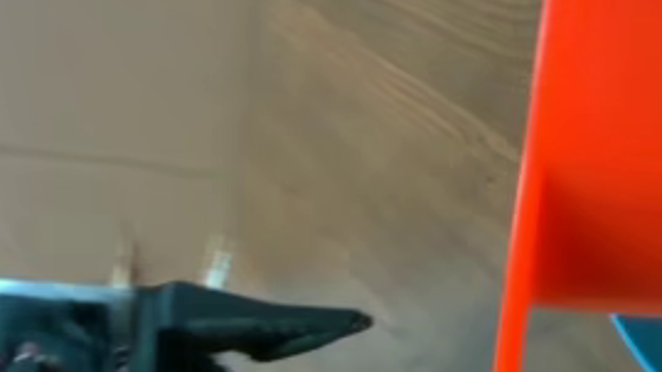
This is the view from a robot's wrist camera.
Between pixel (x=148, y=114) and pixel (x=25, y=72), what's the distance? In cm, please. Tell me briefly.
Straight line: 12.5 cm.
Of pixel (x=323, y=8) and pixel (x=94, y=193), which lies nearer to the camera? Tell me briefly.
That's pixel (x=323, y=8).
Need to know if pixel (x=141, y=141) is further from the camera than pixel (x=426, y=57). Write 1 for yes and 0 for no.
1
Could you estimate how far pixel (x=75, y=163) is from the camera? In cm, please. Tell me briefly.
It's roughly 96.9 cm from the lens.
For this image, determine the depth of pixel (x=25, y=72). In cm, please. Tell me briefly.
Close to 90.9 cm.
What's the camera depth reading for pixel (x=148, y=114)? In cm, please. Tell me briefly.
96.5 cm.
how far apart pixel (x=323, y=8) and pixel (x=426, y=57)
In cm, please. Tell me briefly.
About 22.2 cm apart.
